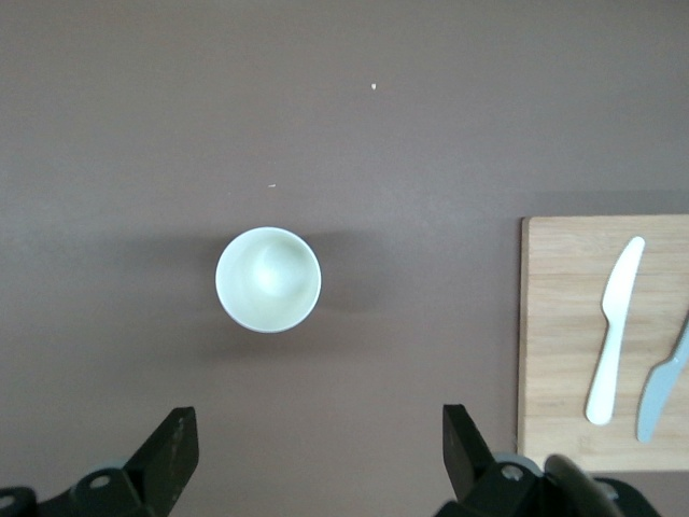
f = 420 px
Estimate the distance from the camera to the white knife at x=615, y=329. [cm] 37.0 centimetres
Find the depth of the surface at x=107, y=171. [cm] 37.0 centimetres
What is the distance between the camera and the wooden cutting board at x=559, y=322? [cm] 37.2 centimetres
